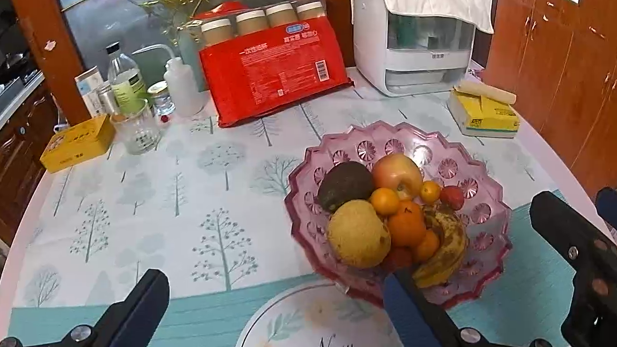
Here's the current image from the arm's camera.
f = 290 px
Versus the white appliance seen at <417, 29>, is the yellow pear seen at <357, 234> closer or farther in camera depth?

Closer.

The yellow pear seen at <357, 234> won't move. To reach it, does the red package seen at <274, 72> go up or down in the image?

Down.

In image coordinates, must the avocado seen at <345, 183> move up or down to reach the white appliance seen at <417, 29>?

Up.

Which is true of the avocado seen at <345, 183> compared with the yellow tin seen at <77, 143>: it is farther from the camera, or it is closer to the camera?

Closer.

